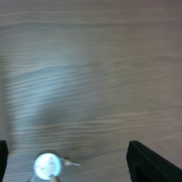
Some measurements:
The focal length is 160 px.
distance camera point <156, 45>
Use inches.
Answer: 16.2 in
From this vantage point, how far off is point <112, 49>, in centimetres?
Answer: 38.0 cm
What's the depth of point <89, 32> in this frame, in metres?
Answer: 0.369 m
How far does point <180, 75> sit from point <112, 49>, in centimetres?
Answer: 17.5 cm
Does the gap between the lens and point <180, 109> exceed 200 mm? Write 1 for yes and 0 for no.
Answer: 1
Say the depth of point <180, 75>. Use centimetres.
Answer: 42.2 cm
